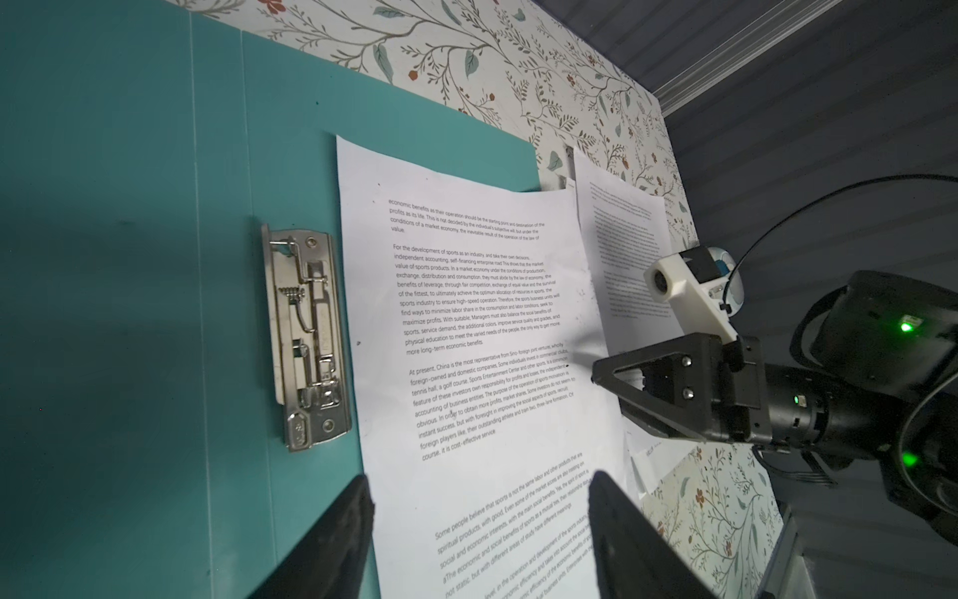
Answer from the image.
Pulling a string tight with the metal clip at [297, 252] as the anchor and the page at [490, 429] as the far end, which way does it stretch in the image, right or left?
(A) left (B) right
(B) right
After a 90-degree clockwise rotation of the image, is the page at [490, 429] positioned below or above the metal clip at [297, 252]?
(A) above (B) below
(B) below
